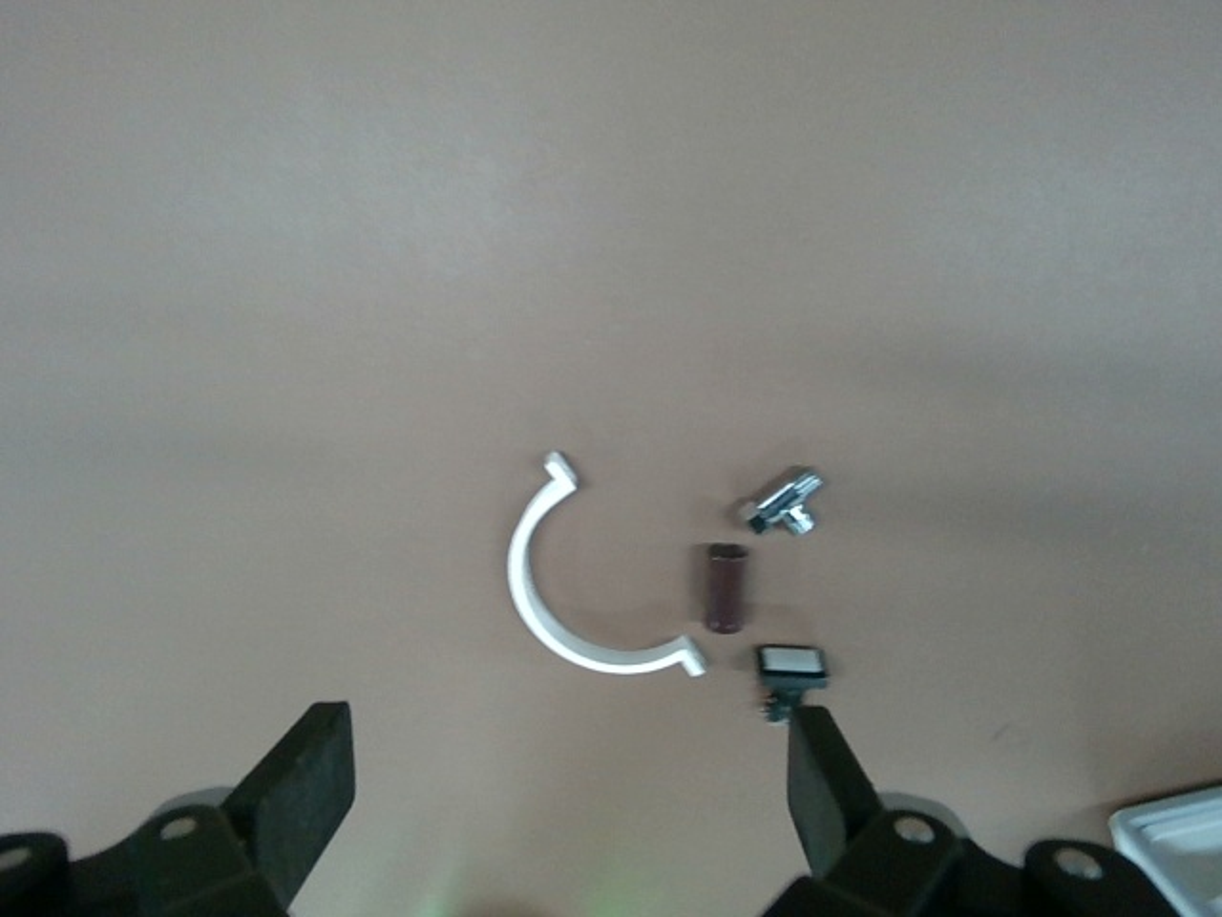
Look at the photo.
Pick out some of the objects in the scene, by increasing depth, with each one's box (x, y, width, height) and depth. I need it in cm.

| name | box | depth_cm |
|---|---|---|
| dark brown cylinder | [705, 543, 43, 91] | 52.9 |
| white curved plastic hook | [508, 451, 198, 225] | 55.5 |
| black plastic part | [754, 644, 75, 80] | 55.9 |

